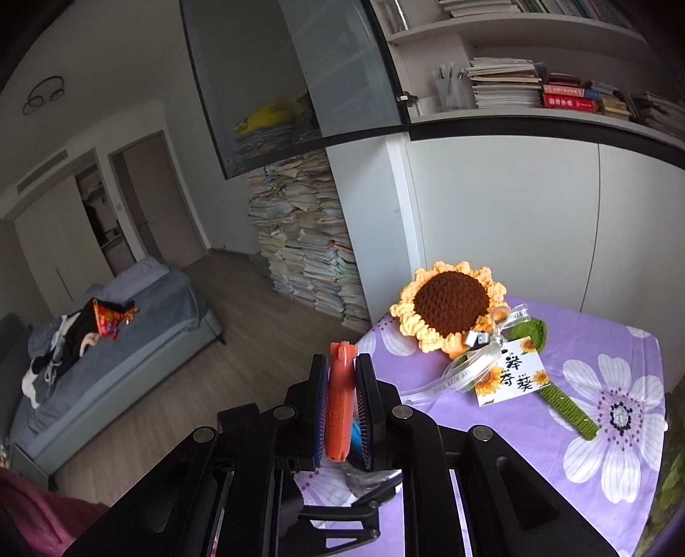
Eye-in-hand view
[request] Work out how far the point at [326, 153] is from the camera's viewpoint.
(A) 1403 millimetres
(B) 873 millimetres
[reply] B
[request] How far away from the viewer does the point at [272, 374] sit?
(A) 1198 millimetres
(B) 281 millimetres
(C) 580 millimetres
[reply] A
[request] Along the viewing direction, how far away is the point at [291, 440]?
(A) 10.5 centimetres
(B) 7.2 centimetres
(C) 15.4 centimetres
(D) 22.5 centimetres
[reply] B
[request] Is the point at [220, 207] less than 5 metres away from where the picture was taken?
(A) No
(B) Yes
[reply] B
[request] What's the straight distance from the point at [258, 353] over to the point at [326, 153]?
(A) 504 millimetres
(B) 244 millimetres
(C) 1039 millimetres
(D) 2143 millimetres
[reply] C
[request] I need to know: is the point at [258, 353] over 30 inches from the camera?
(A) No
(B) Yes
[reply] B
